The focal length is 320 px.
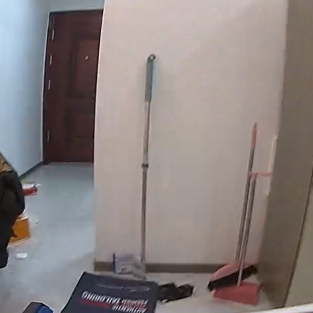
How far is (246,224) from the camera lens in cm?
141.7

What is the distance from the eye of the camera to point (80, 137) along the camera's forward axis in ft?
13.73

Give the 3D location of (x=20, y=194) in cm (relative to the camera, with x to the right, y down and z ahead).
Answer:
(-58.1, 14.0, 123.9)

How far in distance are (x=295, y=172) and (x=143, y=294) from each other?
3.105 ft

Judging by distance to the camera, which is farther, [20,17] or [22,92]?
[22,92]

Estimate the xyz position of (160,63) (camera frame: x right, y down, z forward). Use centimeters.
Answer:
(1.4, -46.5, 151.9)

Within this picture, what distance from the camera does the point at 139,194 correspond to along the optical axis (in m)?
1.61

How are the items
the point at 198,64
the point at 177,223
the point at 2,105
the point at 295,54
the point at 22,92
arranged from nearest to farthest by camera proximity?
the point at 295,54
the point at 198,64
the point at 177,223
the point at 2,105
the point at 22,92

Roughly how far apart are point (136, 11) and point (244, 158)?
3.073ft

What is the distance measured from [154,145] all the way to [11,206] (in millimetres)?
744

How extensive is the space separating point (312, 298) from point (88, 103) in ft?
11.73

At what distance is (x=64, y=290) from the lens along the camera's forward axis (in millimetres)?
1489

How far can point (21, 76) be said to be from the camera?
3341 mm

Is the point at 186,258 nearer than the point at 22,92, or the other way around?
the point at 186,258

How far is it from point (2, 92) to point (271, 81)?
257.6cm

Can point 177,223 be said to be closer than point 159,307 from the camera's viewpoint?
No

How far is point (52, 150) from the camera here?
13.881 feet

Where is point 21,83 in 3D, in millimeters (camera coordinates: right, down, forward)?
(-1577, -896, 3383)

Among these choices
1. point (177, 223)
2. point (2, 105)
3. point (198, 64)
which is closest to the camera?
point (198, 64)

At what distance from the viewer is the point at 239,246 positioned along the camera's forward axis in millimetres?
1460

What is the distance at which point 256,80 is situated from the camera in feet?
5.00

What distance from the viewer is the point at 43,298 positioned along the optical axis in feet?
4.61

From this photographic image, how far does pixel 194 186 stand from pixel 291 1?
1126 mm
